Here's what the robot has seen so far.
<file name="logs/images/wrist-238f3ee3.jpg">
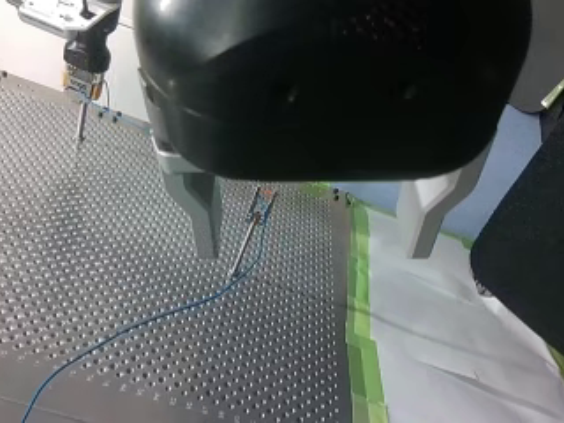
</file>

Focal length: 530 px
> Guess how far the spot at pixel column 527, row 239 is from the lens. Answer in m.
1.070 metres.
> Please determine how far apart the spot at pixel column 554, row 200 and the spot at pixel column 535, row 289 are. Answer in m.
0.179 metres.
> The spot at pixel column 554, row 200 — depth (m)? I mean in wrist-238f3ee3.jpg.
1.030 metres.
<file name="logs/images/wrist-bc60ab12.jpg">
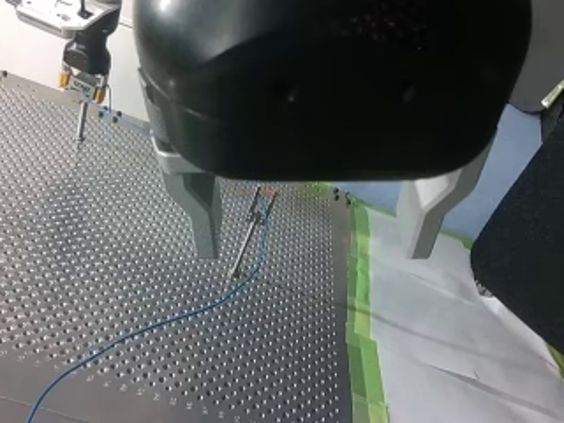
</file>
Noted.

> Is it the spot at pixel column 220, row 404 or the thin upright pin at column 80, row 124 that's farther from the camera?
The thin upright pin at column 80, row 124.
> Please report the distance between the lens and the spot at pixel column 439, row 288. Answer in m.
1.061 metres.
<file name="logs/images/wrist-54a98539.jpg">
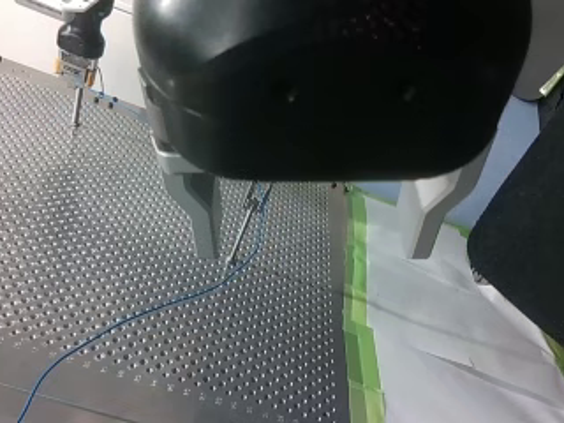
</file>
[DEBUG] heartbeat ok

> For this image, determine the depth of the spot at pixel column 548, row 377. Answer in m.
0.924 metres.
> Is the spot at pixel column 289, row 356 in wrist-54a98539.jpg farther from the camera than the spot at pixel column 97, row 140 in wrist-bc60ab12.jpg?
No.
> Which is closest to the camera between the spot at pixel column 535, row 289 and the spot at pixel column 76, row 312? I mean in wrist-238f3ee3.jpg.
The spot at pixel column 76, row 312.
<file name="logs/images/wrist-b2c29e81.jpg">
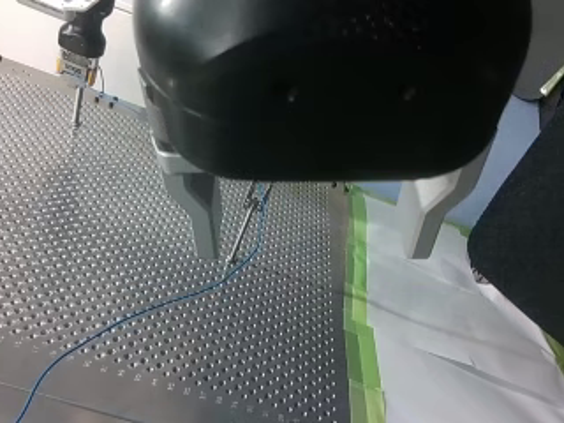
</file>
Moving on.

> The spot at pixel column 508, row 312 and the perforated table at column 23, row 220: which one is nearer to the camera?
The perforated table at column 23, row 220.
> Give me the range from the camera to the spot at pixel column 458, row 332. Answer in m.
0.936 metres.
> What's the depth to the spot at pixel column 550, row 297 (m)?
1.035 metres.
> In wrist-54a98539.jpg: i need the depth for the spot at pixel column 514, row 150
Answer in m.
1.458 metres.
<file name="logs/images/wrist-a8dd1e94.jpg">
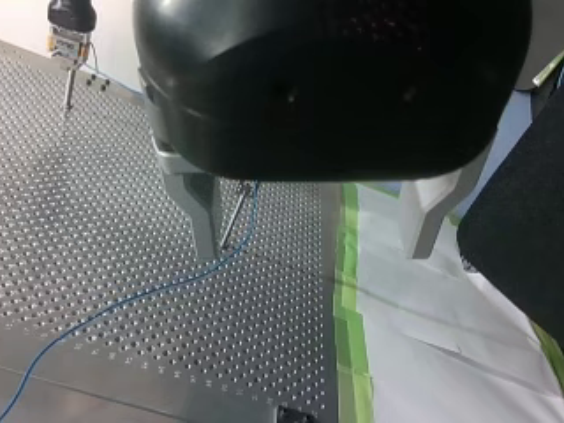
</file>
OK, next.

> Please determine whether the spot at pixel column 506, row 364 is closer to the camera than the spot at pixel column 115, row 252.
No.
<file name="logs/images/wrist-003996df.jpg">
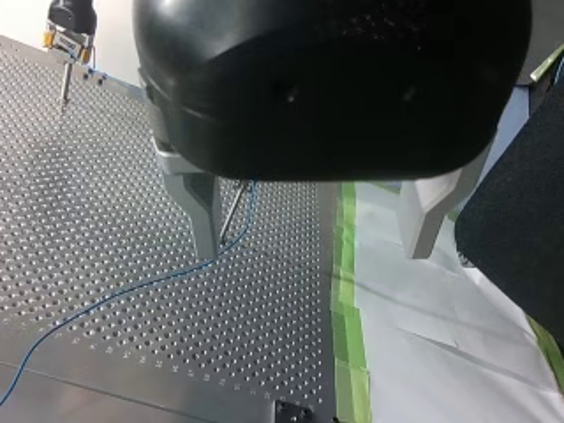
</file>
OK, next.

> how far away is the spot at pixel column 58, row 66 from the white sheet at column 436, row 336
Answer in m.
0.884 metres.
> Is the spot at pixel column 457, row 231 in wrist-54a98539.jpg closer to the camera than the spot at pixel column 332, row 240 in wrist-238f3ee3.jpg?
No.
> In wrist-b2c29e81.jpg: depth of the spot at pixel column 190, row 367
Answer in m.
0.665 metres.
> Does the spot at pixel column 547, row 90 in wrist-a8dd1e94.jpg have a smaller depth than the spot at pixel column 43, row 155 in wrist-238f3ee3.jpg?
No.
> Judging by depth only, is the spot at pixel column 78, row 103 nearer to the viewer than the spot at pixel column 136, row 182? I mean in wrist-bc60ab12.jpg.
No.
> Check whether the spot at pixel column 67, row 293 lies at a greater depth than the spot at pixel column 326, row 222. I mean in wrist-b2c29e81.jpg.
No.
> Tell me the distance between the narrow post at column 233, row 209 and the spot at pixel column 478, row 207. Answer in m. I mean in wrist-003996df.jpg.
0.583 metres.
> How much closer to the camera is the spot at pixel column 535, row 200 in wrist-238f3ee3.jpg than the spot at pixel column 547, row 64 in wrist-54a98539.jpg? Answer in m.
0.426 metres.
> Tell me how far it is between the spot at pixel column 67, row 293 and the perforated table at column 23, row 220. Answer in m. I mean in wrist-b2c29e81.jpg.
0.150 metres.
